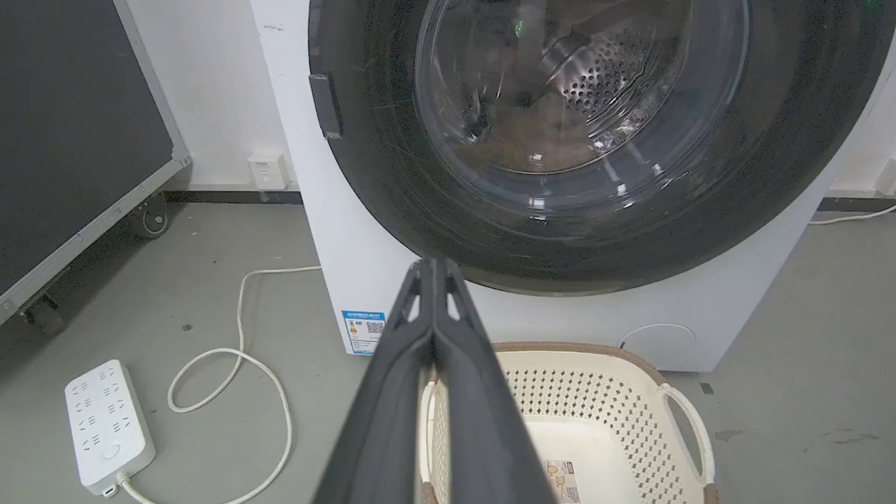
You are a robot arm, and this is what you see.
Suppose the white power strip gets bumped leftward in the photo. Does that move it toward the centre? -> No
A curtain drawn across the picture starting from the right side would cover which first, the white power strip or the washer @ column 569, row 127? -> The washer
